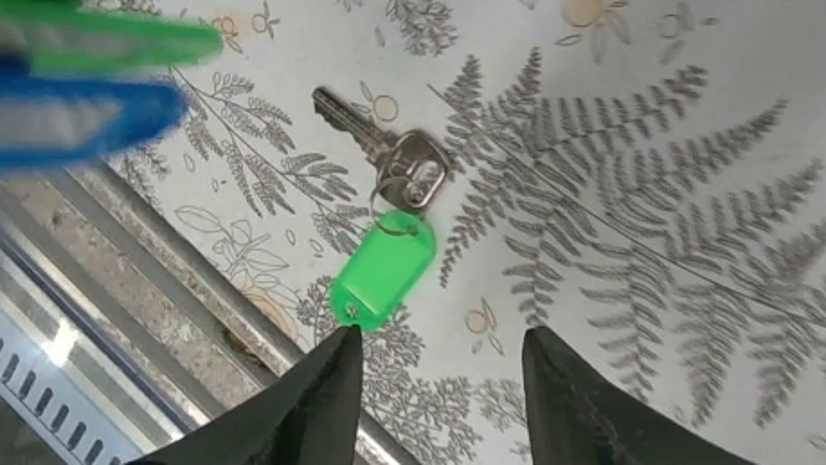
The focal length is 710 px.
(1) Which of the silver key at 411,163 or the green key at 395,253 leaves more empty space between itself and the top of the image?
Solution: The green key.
(2) With pixel rows counted downward from the top edge, which has the larger row number, the silver key at 411,163 or the green key at 395,253?
Solution: The green key.
